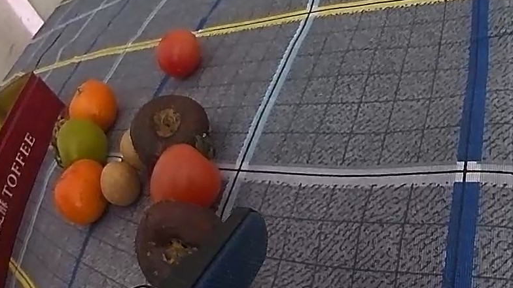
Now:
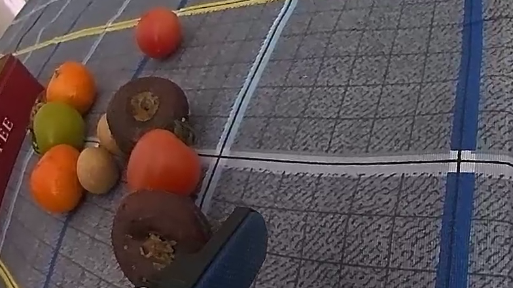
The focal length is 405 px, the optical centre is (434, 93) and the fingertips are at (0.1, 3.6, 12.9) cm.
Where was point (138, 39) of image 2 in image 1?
[158, 59]
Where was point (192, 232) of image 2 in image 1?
[212, 240]
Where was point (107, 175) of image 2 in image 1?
[130, 188]
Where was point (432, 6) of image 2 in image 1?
[440, 24]
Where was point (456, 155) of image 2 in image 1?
[462, 166]
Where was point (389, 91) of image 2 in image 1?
[400, 106]
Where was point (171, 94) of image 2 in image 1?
[192, 111]
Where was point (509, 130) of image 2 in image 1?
out of view
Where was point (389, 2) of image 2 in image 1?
[400, 22]
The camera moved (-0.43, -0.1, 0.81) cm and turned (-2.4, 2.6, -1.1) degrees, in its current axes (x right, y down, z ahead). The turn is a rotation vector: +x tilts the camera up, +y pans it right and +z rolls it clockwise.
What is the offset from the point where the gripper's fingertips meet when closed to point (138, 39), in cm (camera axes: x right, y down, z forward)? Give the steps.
In image 1: (158, 59)
Lens distortion: too large to triangulate
Depth by eye ≈ 19.6 cm
Right of the camera ≈ -18.1 cm
Down from the camera ≈ -3.3 cm
From the fingertips = (right, down, depth) - fingertips = (-18.1, -3.3, 19.6) - (0.1, 3.6, 12.9) = (-18.2, -6.9, 6.7) cm
If I closed now, would that point be between the fingertips? no
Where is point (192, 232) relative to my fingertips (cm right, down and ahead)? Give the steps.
In image 1: (212, 240)
Lens distortion: large, but it mostly cancels out here
Without the rotation = (212, 240) rotated by (2.4, -2.6, 1.1) degrees = (188, 220)
Shift in y = 220 - 232 = -12 px
Pixels from centre = 220 - 93 = 127 px
Depth = (focal length * move down - pixels from centre * move ahead) / shift = (405 * (-0.1) - 127 * 0.81) / (-12) = (-40.5 - 102.87) / (-12) = -143.37 / (-12) = 11.9 cm
Right of the camera ≈ -8.6 cm
Down from the camera ≈ 5.0 cm
From the fingertips = (right, down, depth) - fingertips = (-8.6, 5.0, 11.9) - (0.1, 3.6, 12.9) = (-8.7, 1.4, -1.0) cm
If I closed now, would that point be between the fingertips? no
